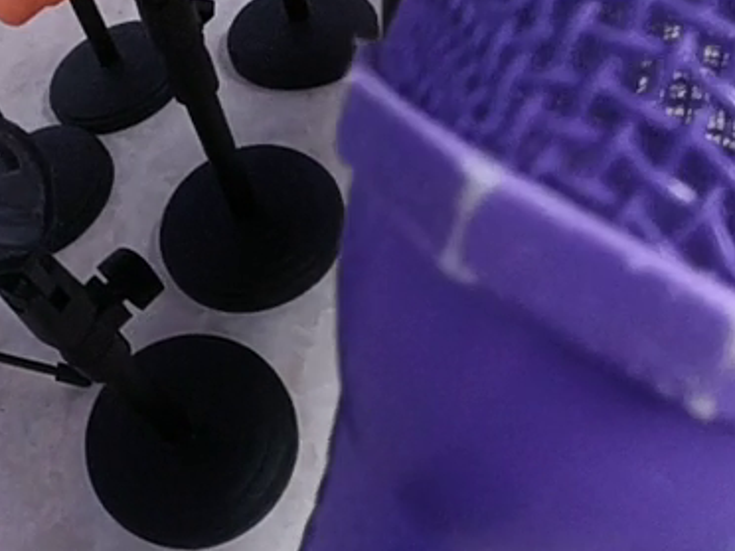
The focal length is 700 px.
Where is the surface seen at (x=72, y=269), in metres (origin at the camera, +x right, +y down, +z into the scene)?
(-0.187, -0.005, 0.416)

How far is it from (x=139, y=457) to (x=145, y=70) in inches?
11.31

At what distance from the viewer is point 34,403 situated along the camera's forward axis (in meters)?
0.371

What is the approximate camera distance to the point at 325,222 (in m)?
0.404

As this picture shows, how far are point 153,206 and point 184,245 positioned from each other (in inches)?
2.05

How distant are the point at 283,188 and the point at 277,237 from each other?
1.40 inches

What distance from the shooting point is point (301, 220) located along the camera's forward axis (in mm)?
405

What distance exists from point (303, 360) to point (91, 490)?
136 millimetres

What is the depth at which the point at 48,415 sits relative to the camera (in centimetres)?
36.7

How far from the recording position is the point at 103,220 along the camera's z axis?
0.433m

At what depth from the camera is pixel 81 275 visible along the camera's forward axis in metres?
0.413

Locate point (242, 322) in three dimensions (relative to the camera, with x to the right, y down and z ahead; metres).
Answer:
(-0.070, 0.026, 0.385)

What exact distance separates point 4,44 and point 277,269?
1.262 feet

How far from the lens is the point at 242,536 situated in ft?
1.064

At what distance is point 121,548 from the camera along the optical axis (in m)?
0.325

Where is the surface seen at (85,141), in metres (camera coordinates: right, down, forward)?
(-0.196, -0.095, 0.456)

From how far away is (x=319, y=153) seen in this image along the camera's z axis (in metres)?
0.443
